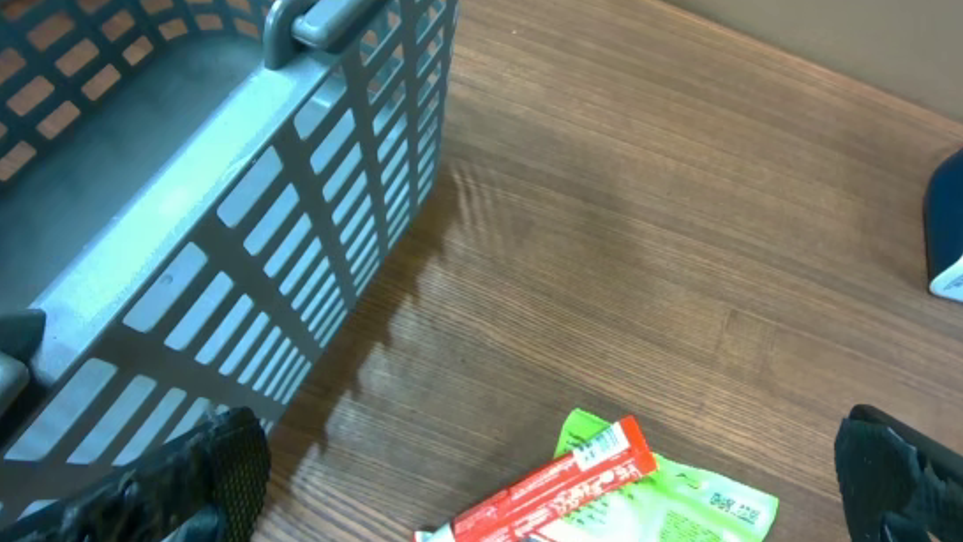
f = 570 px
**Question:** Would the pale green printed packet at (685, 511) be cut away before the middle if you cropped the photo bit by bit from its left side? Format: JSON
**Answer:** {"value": "no"}

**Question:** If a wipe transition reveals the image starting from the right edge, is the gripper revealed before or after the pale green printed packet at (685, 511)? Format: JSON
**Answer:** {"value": "after"}

